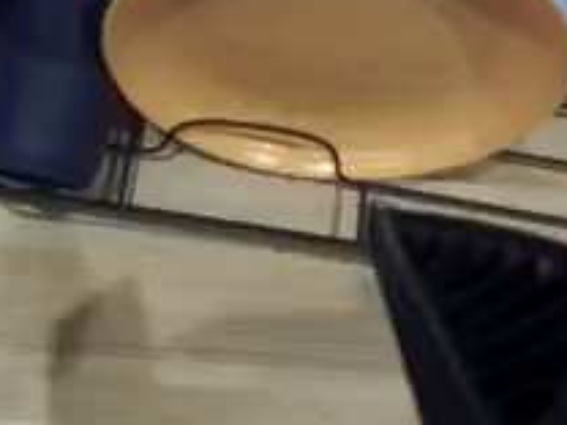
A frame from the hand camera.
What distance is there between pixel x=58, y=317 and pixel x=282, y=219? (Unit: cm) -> They're about 11 cm apart.
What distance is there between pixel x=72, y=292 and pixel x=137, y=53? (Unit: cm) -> They're about 12 cm apart.
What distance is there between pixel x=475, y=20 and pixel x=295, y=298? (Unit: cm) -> They're about 16 cm apart.
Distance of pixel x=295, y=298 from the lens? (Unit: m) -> Close to 0.47 m.
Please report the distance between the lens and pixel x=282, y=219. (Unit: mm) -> It's roughly 475 mm from the lens.
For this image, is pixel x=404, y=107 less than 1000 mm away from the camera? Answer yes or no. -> Yes
